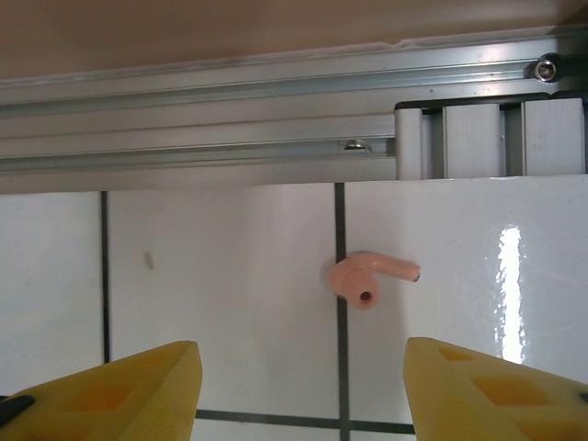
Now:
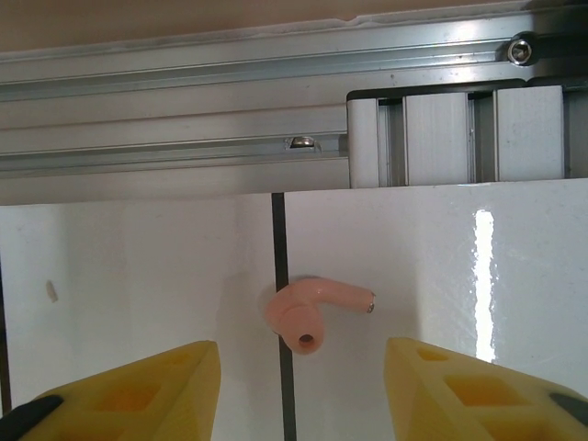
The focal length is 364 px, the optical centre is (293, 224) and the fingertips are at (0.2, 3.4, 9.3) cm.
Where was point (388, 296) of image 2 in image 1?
[431, 268]
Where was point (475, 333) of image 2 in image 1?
[505, 304]
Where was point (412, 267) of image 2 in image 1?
[452, 246]
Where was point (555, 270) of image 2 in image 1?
[575, 251]
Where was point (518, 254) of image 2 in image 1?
[543, 237]
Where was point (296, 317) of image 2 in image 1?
[357, 278]
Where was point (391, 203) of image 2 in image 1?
[434, 192]
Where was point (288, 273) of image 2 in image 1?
[345, 249]
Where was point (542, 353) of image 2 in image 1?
[565, 321]
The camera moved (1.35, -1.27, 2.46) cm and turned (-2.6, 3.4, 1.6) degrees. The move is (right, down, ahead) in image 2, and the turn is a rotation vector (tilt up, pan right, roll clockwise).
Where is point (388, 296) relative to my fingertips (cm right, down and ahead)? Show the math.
In image 1: (431, 268)
Lens distortion: small
Without the rotation = (431, 268) rotated by (2.6, -3.4, -1.6) degrees = (407, 247)
Parallax in y = 247 − 296 = -49 px
Pixels from centre = 247 − 224 = 23 px
Depth = (focal length × move down − pixels from centre × move ahead) ÷ parallax = (364 × (-1.27) − 23 × 2.46) ÷ (-49) = (-462.28 − 56.58) ÷ (-49) = -518.86 ÷ (-49) = 10.6 cm
Right of the camera = (x − centre x) × depth ÷ focal length = (388 − 293) × 10.6 ÷ 364 = 2.8 cm
Down from the camera = (y − centre y) × depth ÷ focal length = (296 − 224) × 10.6 ÷ 364 = 2.1 cm
Offset = (right, down, depth) − fingertips = (2.8, 2.1, 10.6) − (0.2, 3.4, 9.3) = (2.6, -1.3, 1.3) cm
Is that point where the fingertips would close? no
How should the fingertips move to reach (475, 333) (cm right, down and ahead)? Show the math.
In image 1: (505, 304)
Lens distortion: small
Without the rotation = (505, 304) rotated by (2.6, -3.4, -1.6) degrees = (477, 279)
Parallax in y = 279 − 333 = -54 px
Pixels from centre = 279 − 224 = 55 px
Depth = (focal length × move down − pixels from centre × move ahead) ÷ parallax = (364 × (-1.27) − 55 × 2.46) ÷ (-54) = (-462.28 − 135.3) ÷ (-54) = -597.58 ÷ (-54) = 11.1 cm
Right of the camera = (x − centre x) × depth ÷ focal length = (475 − 293) × 11.1 ÷ 364 = 5.5 cm
Down from the camera = (y − centre y) × depth ÷ focal length = (333 − 224) × 11.1 ÷ 364 = 3.3 cm
Offset = (right, down, depth) − fingertips = (5.5, 3.3, 11.1) − (0.2, 3.4, 9.3) = (5.3, -0.1, 1.8) cm
Is that point where the fingertips would close? no
